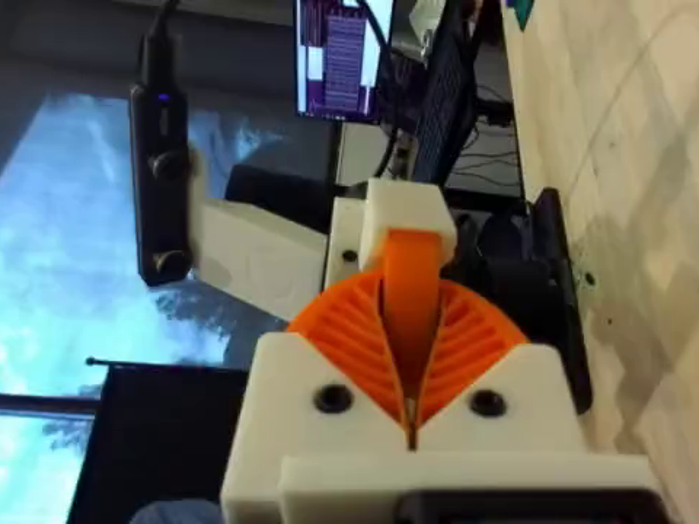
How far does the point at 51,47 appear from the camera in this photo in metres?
2.751

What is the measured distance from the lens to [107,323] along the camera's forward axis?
229.1 cm

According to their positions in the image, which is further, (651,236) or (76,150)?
(76,150)

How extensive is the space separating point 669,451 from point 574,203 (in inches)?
8.41

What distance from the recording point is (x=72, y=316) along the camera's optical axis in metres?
2.292

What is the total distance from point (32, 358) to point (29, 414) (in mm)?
211

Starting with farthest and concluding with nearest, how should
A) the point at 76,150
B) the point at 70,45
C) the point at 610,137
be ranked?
the point at 70,45 → the point at 76,150 → the point at 610,137

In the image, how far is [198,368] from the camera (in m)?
1.750

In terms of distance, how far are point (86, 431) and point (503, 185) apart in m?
1.977

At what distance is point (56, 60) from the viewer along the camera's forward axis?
2726 mm

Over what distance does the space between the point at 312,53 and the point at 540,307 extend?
1.522m

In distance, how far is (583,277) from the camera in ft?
1.301

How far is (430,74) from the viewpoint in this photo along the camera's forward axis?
1.116 meters

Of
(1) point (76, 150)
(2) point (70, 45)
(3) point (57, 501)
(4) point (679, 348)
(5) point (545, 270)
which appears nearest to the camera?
(4) point (679, 348)

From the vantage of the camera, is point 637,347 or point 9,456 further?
point 9,456

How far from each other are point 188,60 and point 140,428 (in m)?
1.926

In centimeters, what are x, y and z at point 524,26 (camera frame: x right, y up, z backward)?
(20.4, 27.4, -59.9)

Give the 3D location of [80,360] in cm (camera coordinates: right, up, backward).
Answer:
(-106.3, -39.1, -223.3)

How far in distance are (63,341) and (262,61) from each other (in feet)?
5.323

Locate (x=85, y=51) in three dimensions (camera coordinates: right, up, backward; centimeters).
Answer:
(-130.4, 104.8, -275.6)

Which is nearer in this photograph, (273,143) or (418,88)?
(418,88)

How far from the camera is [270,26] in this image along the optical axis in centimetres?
289.0

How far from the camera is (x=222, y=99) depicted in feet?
8.861
